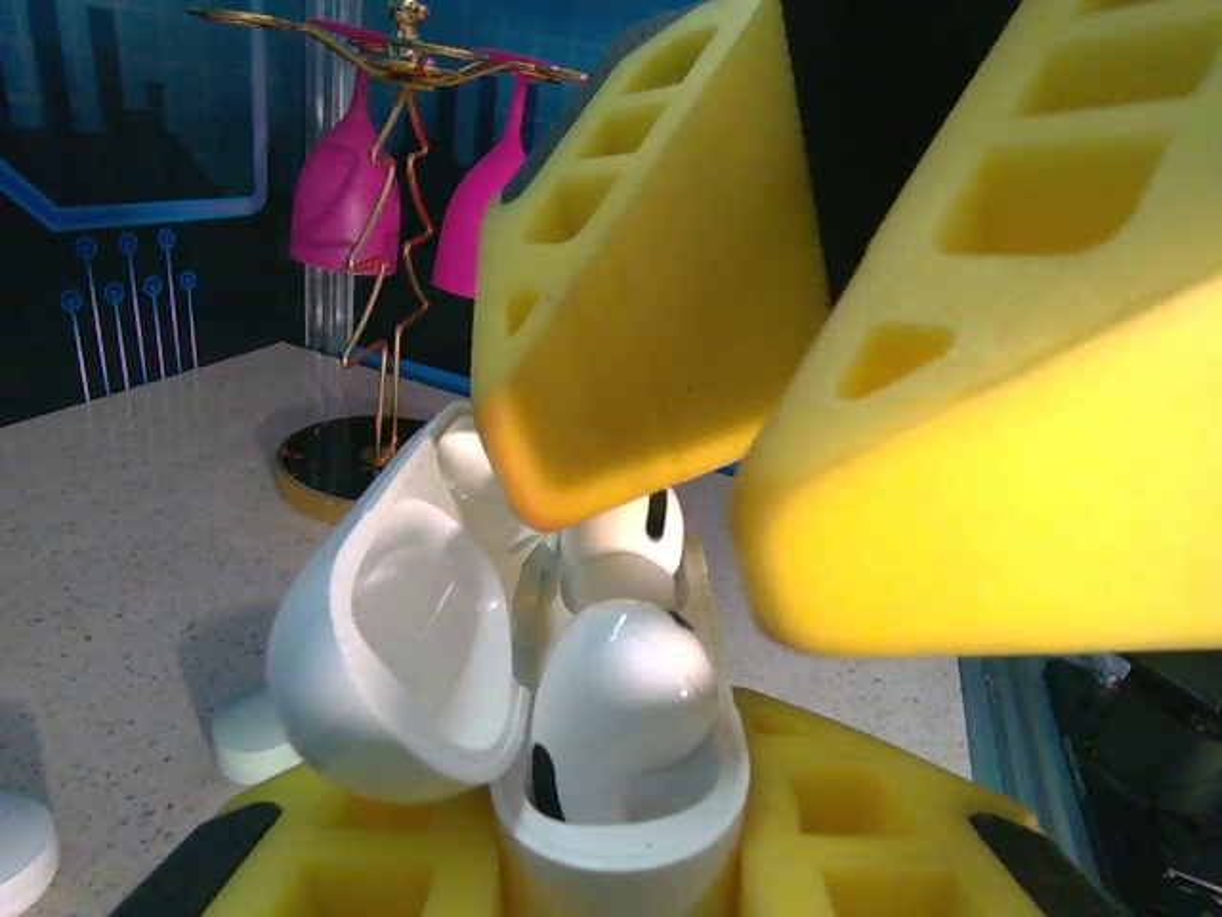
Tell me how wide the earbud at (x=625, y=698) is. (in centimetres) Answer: About 1.5 centimetres, judging by the image.
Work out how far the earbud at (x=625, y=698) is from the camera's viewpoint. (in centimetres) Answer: 5.8 centimetres from the camera.
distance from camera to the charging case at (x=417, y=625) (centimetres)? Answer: 5.9 centimetres or so.
